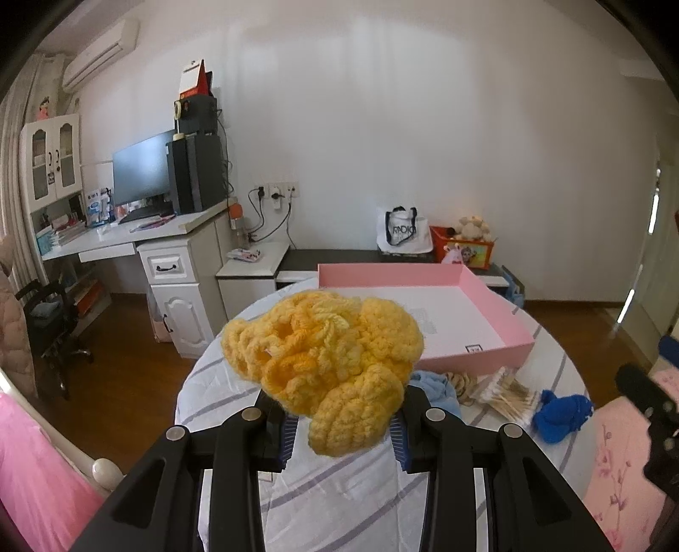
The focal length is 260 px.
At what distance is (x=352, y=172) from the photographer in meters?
1.791

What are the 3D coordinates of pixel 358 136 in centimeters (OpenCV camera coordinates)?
(16.4, -111.5, 165.6)

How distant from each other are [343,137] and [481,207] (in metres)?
1.174

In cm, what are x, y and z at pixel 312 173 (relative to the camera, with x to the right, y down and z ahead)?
(-16.5, -88.9, 181.8)

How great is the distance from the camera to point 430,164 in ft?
5.582

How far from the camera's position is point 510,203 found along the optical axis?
1.748 m

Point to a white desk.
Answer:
(170, 263)

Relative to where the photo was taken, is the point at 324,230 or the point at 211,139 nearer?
the point at 211,139

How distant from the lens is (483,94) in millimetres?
1328

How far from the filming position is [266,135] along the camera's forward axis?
1.687m

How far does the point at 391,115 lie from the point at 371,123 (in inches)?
6.15

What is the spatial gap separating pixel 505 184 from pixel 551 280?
1.143 m

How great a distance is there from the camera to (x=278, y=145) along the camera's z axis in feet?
5.664

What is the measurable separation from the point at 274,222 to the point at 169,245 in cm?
91.5

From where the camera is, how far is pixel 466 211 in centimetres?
184.7

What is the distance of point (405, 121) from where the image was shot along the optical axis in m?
1.559
